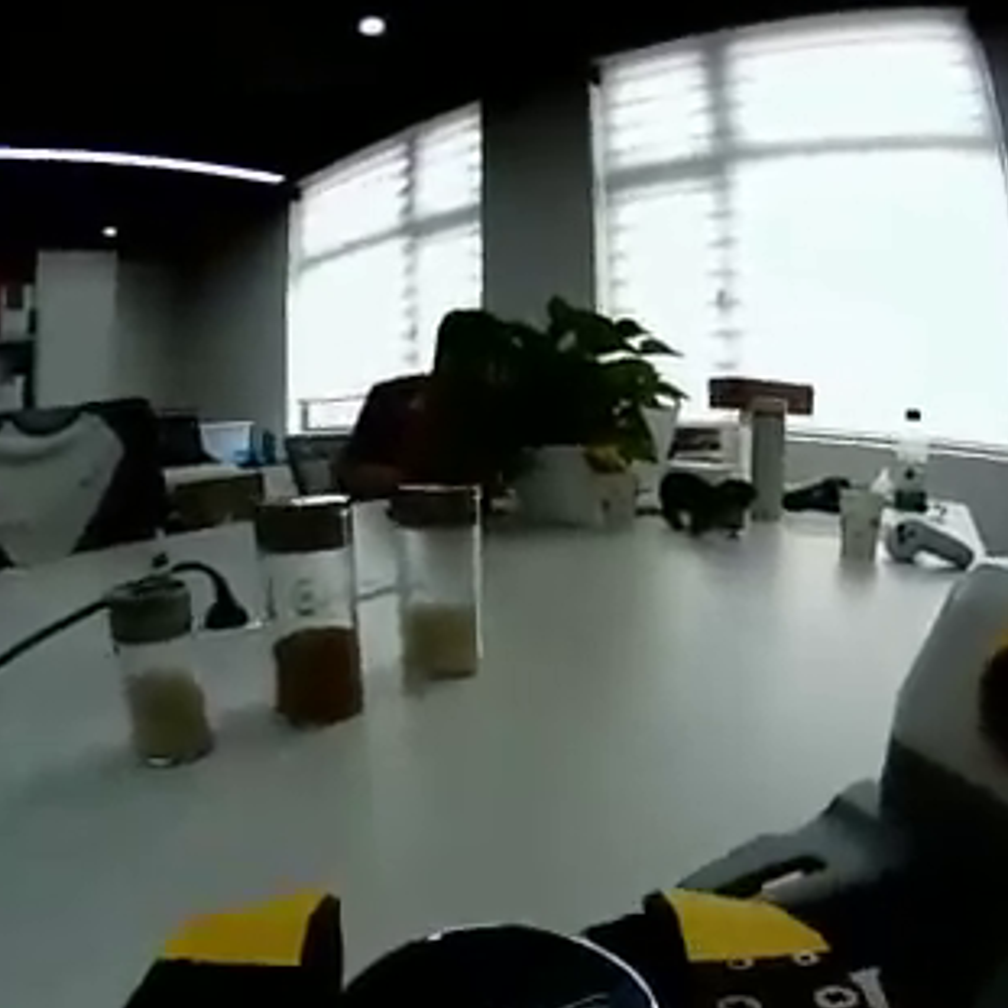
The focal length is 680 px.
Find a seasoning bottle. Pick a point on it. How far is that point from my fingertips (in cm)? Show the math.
Where the fingertips would meet: pixel (485, 863), depth ≈ 12.4 cm
Seasoning bottle: pixel (306, 536), depth ≈ 34.8 cm
Forward = object depth - fingertip depth = 34.8 - 12.4 = 22.4 cm
Right of the fingertips ≈ -9.9 cm
Down from the fingertips ≈ -8.4 cm
Total distance = sqrt(forward^2 + right^2 + down^2) = sqrt(22.4^2 + (-9.9)^2 + (-8.4)^2) = 25.9 cm
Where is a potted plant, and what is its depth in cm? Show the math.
Location: (546, 406)
Edge pixels: (442, 411), (649, 411)
Size in the image = 649 - 442 = 207 px
Physical size ≈ 33.9 cm
Distance = focal length * physical size / size in the image = 680 * 33.9 / 207 = 111.4 cm
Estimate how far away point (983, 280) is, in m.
1.738
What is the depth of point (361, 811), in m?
0.285
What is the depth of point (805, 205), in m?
2.081
